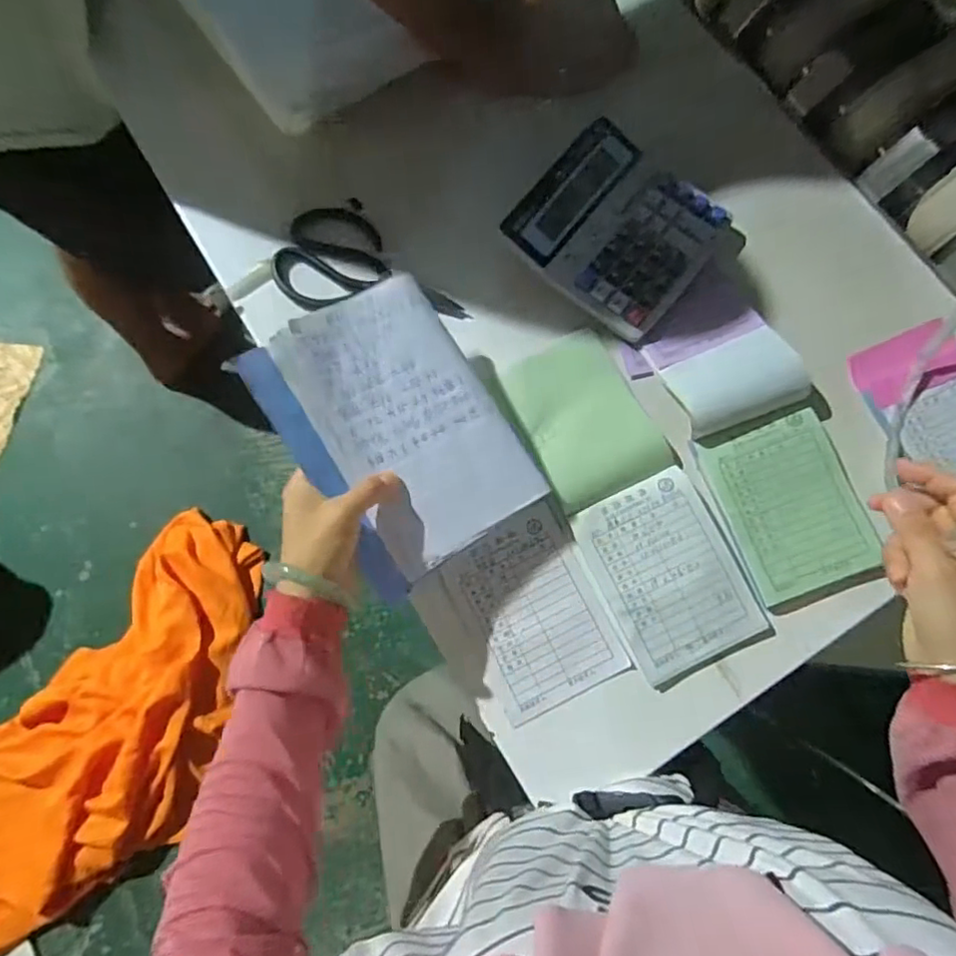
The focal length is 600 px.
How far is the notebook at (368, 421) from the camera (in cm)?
45.4
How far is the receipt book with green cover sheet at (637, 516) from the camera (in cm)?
50.3
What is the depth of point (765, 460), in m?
0.490
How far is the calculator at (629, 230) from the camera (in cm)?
54.4
